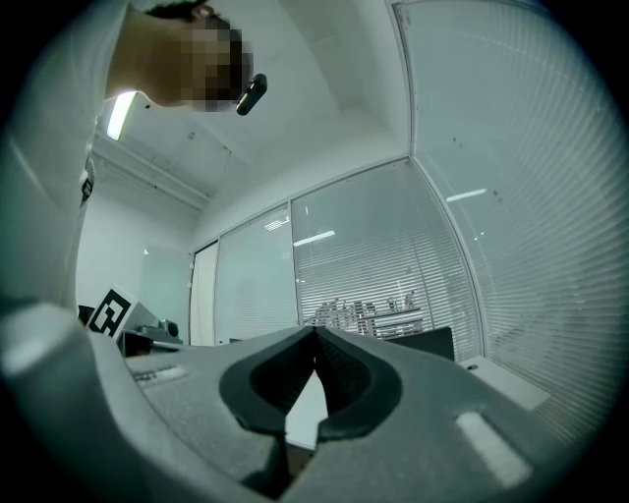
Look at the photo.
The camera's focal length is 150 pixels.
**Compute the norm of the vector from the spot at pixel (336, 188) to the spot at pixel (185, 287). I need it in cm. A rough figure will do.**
258 centimetres

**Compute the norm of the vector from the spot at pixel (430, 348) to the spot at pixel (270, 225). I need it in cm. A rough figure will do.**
159 centimetres

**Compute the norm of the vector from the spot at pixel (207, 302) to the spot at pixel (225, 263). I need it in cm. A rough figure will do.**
59 centimetres

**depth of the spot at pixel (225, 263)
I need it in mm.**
1597 millimetres

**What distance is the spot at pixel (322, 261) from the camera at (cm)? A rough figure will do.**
111 centimetres

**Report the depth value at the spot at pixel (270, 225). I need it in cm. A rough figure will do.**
143 centimetres

